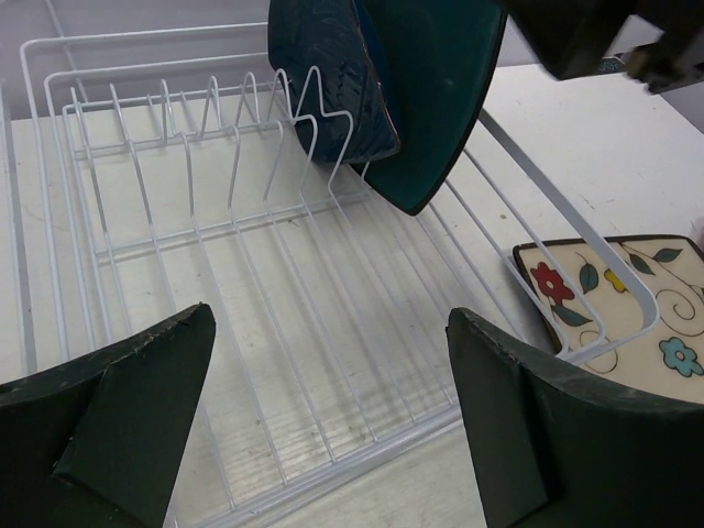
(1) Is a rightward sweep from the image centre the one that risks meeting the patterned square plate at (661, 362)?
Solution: Yes
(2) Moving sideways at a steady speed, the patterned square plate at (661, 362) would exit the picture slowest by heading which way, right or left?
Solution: Left
